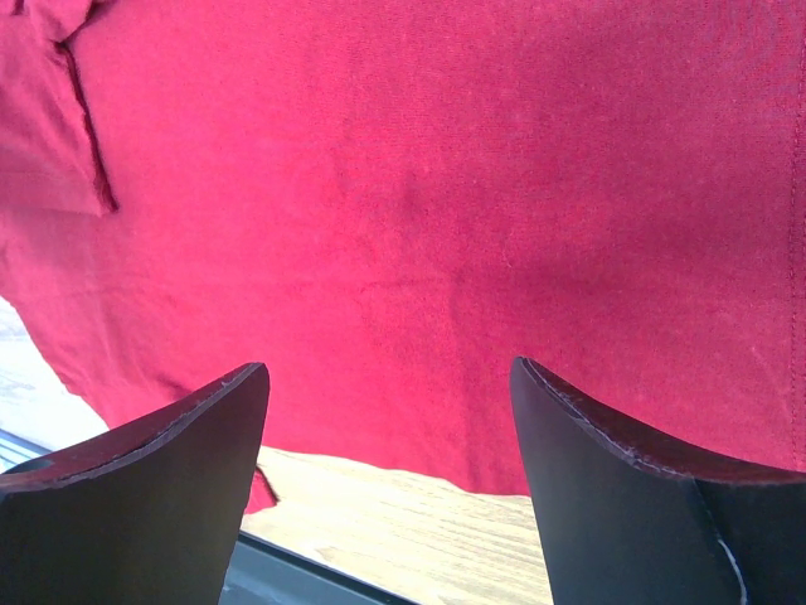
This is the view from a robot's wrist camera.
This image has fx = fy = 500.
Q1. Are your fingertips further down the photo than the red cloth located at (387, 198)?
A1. yes

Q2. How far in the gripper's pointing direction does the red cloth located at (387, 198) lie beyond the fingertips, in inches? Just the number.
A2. 3.9

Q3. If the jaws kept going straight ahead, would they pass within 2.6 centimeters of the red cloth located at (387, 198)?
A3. yes

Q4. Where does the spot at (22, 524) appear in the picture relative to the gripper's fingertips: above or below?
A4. below

